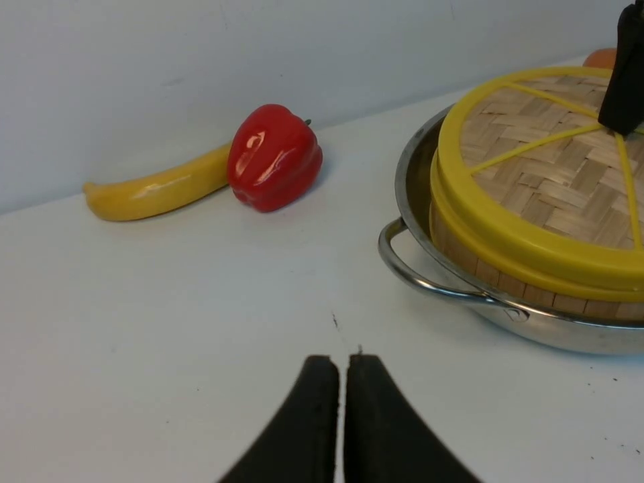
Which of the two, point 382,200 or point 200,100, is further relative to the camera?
point 200,100

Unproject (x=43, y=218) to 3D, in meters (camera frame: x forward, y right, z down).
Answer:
(0.563, -0.256, -0.021)

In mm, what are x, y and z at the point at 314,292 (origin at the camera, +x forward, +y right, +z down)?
(443, -6, 38)

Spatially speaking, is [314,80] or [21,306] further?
[314,80]

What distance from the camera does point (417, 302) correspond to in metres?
0.424

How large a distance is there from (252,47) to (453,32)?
20.4cm

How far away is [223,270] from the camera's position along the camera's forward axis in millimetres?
475

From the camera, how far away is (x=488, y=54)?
2.089 feet

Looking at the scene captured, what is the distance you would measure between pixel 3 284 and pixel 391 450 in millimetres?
497

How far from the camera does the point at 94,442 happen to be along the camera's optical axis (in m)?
0.371

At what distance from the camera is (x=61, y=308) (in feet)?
1.529

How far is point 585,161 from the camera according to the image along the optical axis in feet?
1.235

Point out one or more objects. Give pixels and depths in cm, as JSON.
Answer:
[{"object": "lid", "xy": [568, 194], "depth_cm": 36.0}]

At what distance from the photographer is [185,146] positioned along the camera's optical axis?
59.9cm

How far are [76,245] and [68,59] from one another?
0.156m

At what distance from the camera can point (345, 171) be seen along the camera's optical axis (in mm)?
556

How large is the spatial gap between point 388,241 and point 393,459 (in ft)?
1.062

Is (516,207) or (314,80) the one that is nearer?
(516,207)
